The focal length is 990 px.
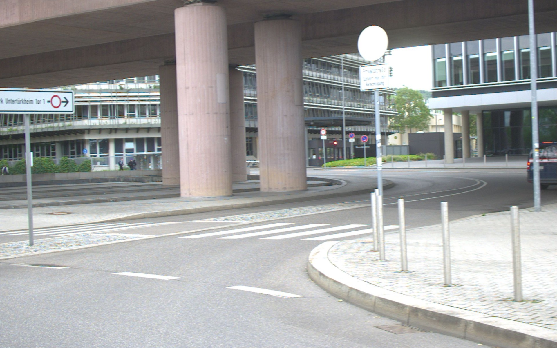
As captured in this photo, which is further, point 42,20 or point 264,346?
point 42,20

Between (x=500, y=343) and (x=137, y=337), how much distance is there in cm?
339

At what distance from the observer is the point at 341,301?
11.6 m

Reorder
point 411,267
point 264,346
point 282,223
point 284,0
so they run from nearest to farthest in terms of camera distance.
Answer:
point 264,346 → point 411,267 → point 282,223 → point 284,0

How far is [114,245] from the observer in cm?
2058

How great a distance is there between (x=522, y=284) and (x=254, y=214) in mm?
18412

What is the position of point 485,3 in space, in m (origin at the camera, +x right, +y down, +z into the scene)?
(9.82, -7.82, 46.77)

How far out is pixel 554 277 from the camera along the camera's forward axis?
38.9 ft

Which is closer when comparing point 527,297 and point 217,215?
point 527,297

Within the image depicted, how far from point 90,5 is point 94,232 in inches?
763

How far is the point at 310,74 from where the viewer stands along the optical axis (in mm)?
41967

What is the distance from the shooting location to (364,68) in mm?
17517

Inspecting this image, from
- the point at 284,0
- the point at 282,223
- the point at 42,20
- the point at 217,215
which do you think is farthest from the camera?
the point at 42,20

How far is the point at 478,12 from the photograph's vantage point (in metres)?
47.0

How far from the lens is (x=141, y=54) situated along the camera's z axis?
61.8 m

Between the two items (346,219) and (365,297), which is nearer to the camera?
(365,297)

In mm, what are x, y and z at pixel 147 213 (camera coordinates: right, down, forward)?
(-4006, 1313, 30773)

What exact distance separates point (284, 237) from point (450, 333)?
12363mm

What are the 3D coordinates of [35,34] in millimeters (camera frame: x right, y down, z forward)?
(-11460, -6438, 47243)

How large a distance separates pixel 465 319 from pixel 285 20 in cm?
3341

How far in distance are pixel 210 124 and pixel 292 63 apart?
5546 millimetres

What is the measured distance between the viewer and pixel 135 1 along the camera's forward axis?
39.9 meters

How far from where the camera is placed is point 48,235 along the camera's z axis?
24.6m
